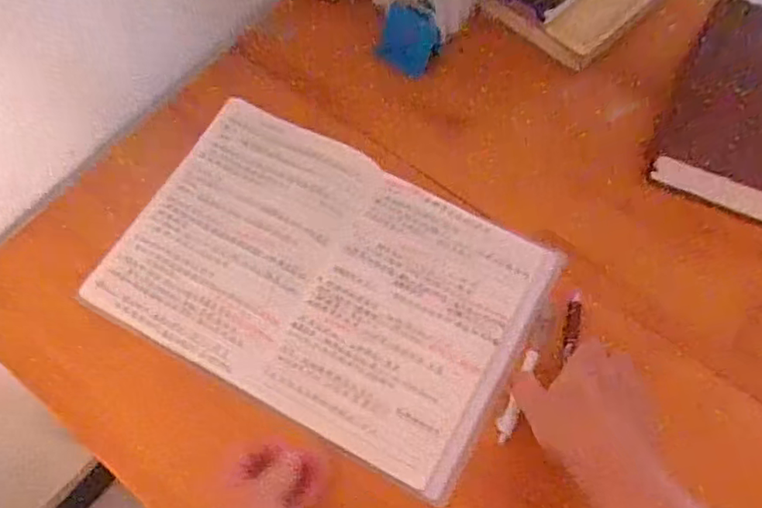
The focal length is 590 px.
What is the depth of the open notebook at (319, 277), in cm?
53.9
